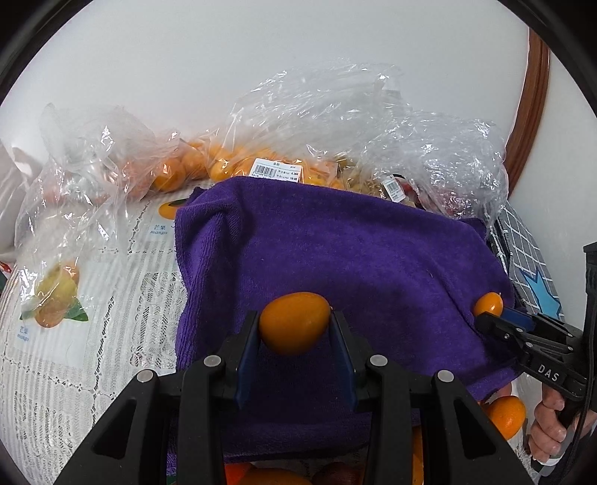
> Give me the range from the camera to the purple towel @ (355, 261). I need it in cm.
Depth: 20.2 centimetres.
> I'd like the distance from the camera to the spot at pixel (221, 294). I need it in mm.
135 millimetres, roughly.
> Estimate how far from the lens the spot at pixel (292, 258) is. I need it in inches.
Approximately 7.4 inches.
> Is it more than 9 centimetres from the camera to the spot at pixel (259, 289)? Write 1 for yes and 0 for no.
1
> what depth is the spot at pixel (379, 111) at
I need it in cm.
Depth: 27.8 centimetres.
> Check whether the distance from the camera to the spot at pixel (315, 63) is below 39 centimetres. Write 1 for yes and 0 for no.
1
